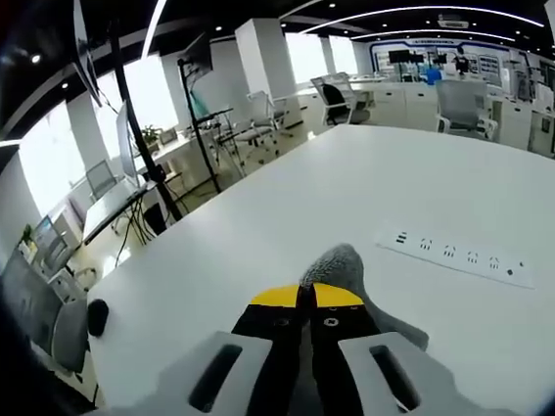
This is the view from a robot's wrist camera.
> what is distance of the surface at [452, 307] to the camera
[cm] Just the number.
16.4
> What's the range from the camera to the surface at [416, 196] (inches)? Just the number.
13.9
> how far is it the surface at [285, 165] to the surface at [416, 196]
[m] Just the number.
0.406
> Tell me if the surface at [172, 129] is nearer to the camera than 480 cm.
Yes
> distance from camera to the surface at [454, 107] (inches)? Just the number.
48.7
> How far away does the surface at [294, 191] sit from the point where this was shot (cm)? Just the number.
50.2
